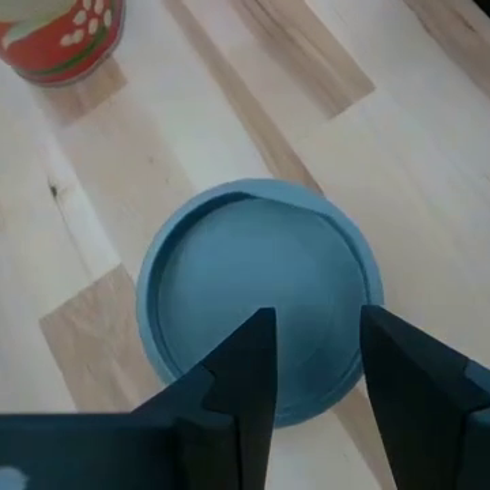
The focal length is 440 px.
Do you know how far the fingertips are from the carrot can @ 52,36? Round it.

About 16 cm.

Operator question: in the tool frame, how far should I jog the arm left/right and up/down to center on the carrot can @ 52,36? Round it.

10 cm to the left, 8 cm up.

